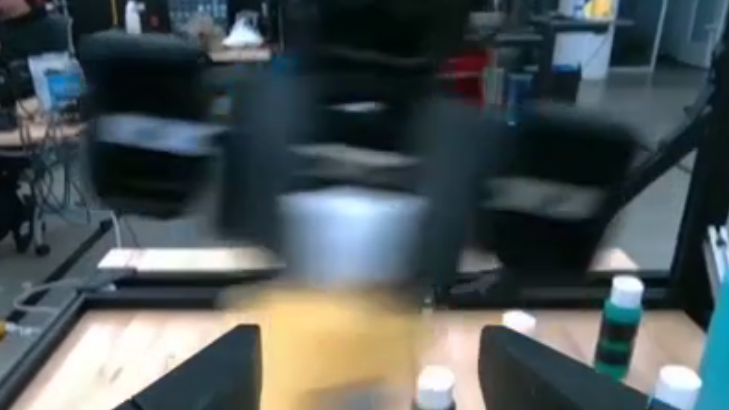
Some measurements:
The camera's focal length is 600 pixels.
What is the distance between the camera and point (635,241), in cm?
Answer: 299.6 cm
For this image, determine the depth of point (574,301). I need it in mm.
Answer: 722 mm
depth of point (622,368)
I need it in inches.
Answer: 23.3 in
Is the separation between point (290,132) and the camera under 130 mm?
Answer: no
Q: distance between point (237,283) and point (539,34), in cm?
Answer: 355.5 cm
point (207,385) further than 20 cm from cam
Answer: no
